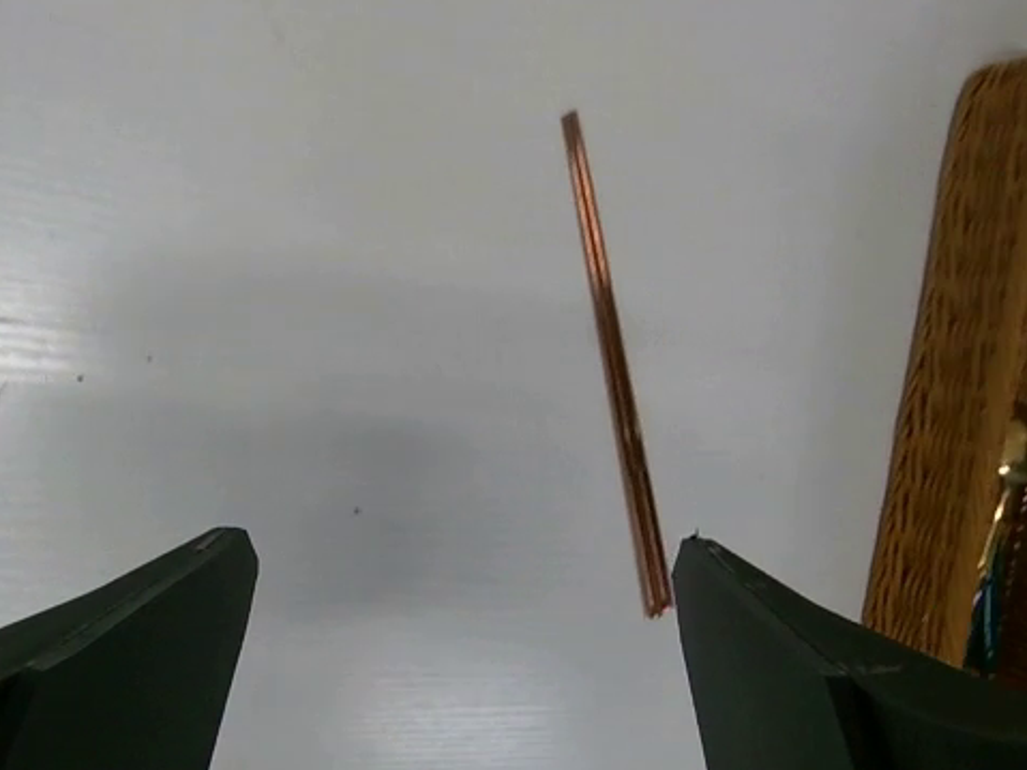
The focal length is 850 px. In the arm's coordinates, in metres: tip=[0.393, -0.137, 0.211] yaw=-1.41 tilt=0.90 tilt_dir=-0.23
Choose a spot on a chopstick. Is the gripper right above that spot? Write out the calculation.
Chopstick: at (655, 588)
Going straight down, the gripper lands at: (262, 470)
Offset right in the picture ~ 0.181 m
Offset up in the picture ~ -0.062 m
Picture right, in the arm's axes = (cos(yaw), sin(yaw)) = (cos(-1.41), sin(-1.41)) = (0.160, -0.987)
Picture up, in the arm's axes = (-sin(yaw), cos(yaw)) = (0.987, 0.160)
Move = offset right * picture right + offset up * picture up = 0.181 * (0.160, -0.987) + (-0.062) * (0.987, 0.160) = (-0.032, -0.189) m
New position = tip + move = (0.393, -0.137) + (-0.032, -0.189) = (0.361, -0.326) m
Length of the move = sqrt((-0.032)**2 + (-0.189)**2) = 0.192 m
Lined up (within 0.02 m)? 0.192 >= 0.02, so no
